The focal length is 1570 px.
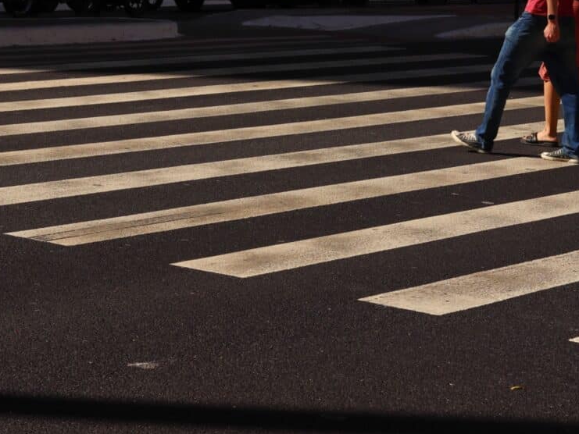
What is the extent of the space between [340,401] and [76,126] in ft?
21.5

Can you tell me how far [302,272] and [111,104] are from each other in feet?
19.9

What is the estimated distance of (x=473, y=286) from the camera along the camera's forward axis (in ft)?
20.9

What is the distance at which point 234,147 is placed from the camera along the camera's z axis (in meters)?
10.2

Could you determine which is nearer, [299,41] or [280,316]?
[280,316]

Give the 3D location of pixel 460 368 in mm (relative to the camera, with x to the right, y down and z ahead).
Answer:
(569, 506, 5203)

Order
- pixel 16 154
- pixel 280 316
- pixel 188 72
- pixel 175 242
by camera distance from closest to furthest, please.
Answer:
pixel 280 316 → pixel 175 242 → pixel 16 154 → pixel 188 72

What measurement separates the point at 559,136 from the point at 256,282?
4979mm

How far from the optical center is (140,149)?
10.0m

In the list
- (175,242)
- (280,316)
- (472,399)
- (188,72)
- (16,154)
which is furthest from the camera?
(188,72)

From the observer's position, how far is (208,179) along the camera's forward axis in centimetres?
893

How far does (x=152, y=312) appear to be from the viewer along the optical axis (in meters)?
5.87

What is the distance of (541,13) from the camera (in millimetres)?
9552

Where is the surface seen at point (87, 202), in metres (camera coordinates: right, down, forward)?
(-1.04, -0.07, 8.10)

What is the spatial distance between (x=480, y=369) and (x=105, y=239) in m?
2.49

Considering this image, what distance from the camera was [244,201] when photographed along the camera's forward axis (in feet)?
26.9

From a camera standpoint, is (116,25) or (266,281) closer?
(266,281)

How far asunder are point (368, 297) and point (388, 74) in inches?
361

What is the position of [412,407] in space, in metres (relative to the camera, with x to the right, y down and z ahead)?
(0.38, 0.58, 4.79)

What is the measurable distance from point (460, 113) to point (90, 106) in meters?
2.90

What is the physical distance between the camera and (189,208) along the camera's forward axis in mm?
7967

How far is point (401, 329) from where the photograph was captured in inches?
223
